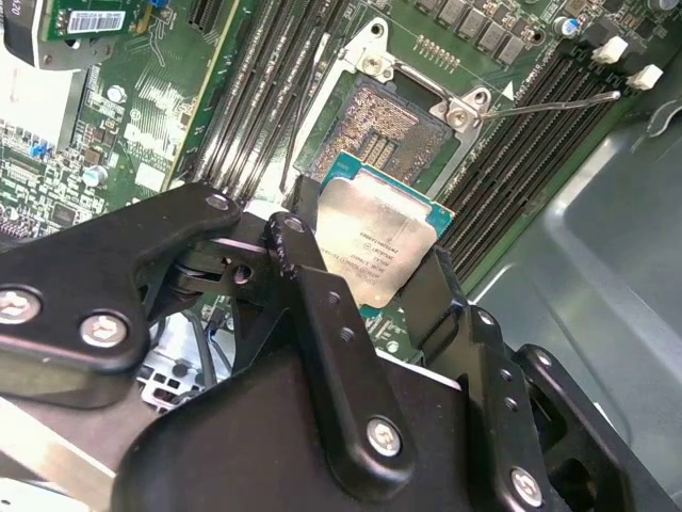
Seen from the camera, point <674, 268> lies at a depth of 5.7 in.
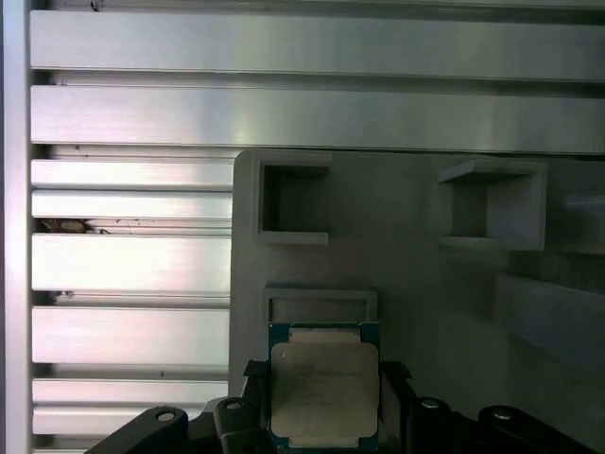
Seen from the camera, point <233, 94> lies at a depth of 7.8 in.
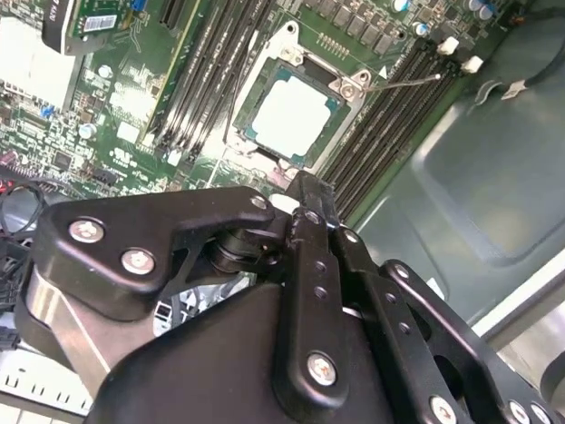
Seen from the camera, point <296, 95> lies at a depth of 9.4 in.
